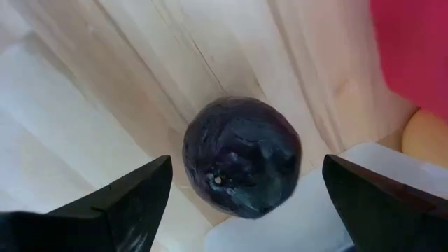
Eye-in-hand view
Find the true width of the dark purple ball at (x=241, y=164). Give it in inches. That'd be about 2.5 inches.
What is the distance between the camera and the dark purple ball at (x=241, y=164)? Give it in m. Somewhere near 0.105 metres.
